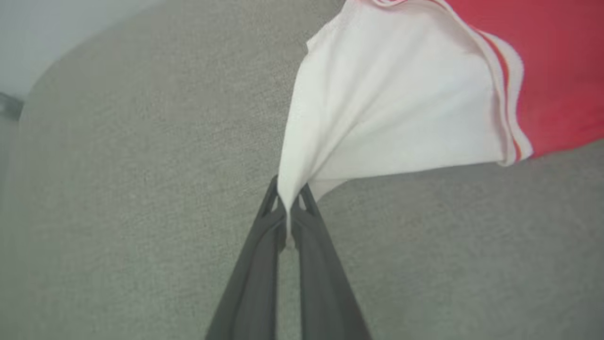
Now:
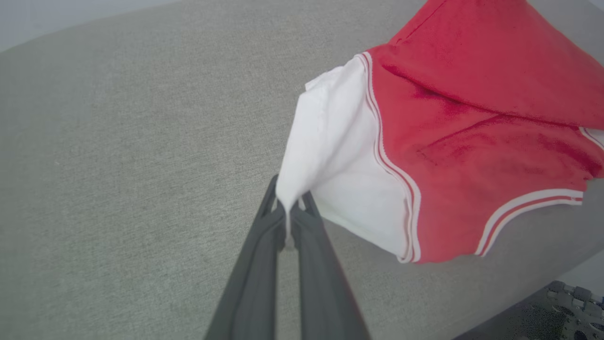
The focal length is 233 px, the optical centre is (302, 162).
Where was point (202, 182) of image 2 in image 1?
hidden
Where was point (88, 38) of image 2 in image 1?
[141, 35]
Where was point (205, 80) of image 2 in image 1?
[291, 71]
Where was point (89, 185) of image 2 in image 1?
[174, 224]
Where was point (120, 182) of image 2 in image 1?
[210, 218]
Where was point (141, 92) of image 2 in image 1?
[214, 96]
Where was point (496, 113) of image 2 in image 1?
out of view
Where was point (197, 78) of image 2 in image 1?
[280, 68]
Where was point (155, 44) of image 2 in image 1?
[217, 31]
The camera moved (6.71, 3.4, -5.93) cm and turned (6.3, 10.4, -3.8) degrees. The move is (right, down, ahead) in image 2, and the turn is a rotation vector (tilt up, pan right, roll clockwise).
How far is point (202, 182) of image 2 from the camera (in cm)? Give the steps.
Match in image 1: hidden, so can't triangulate
Estimated depth ≈ 20.6 cm
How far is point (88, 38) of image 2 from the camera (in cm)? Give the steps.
Match in image 1: (141, 35)
Lens distortion: too large to triangulate
Estimated depth ≈ 30.0 cm
